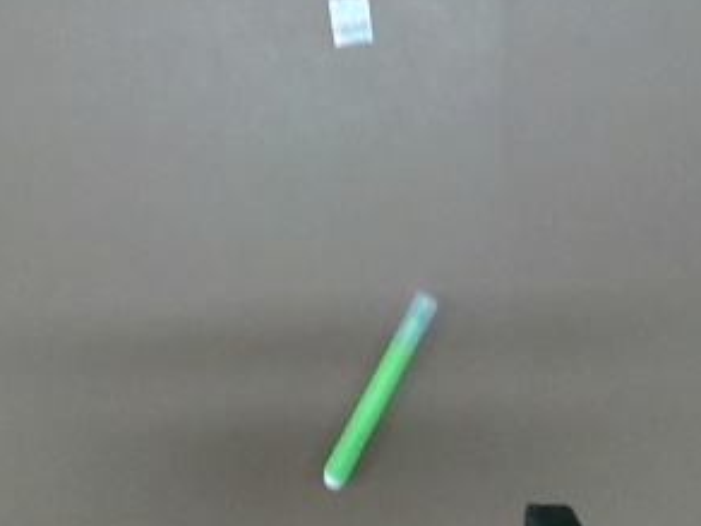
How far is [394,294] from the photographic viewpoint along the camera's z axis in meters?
0.58

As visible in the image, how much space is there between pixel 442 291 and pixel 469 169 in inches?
3.04

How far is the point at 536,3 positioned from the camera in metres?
0.56

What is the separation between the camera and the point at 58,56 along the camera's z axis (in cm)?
56.1

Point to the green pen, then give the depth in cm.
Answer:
(380, 392), 58.1 cm

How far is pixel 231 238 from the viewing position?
0.58 m

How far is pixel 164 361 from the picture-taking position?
588 millimetres

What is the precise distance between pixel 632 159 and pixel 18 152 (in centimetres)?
38.0

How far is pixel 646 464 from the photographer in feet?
1.96

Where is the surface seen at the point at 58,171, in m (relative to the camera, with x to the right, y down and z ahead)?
(-0.182, -0.057, 0.571)

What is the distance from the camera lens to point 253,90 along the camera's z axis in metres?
0.56

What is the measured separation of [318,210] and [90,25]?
0.18 meters

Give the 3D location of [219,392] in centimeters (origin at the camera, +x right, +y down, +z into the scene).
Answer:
(-8.3, 8.0, 59.1)

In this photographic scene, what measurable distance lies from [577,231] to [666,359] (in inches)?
3.79

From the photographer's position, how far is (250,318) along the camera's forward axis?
584 mm
